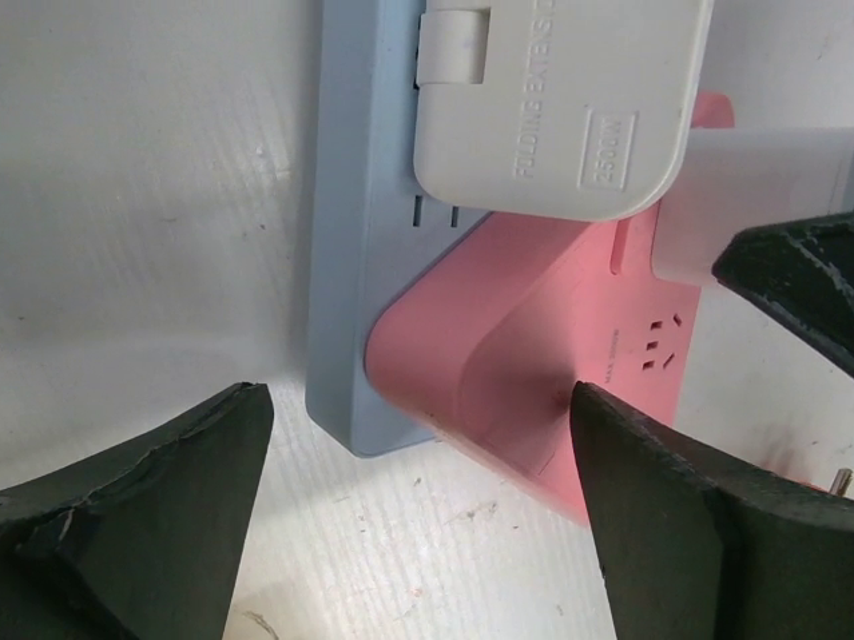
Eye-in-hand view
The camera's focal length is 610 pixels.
Q: What's the forward offset of the plug at pixel (771,186) from the fingertips along the tool axis?
a. 4 cm
b. 2 cm
A: a
Q: aim check on the plug at pixel (771,186), tolerance 4 cm
a. No
b. Yes
A: a
Q: In this image, is the pink socket at pixel (504,360) less than 1.5 cm from the tips of the fingers?
a. No
b. Yes
A: a
